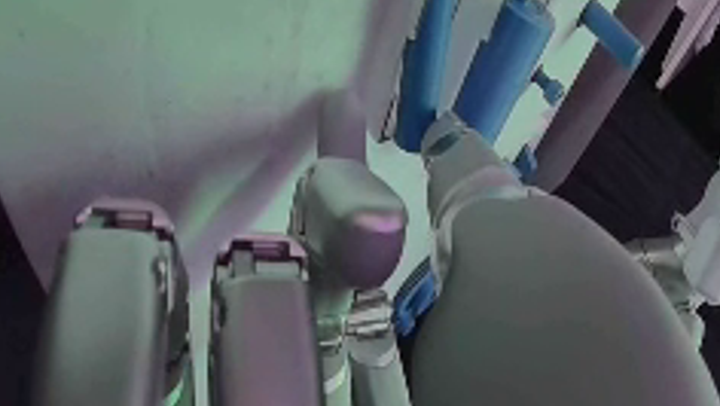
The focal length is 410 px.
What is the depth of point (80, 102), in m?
0.065
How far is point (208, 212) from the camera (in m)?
0.115
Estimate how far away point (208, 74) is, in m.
0.087
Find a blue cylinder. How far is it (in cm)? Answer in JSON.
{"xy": [520, 32], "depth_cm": 13.2}
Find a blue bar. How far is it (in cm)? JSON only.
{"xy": [626, 53], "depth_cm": 21.5}
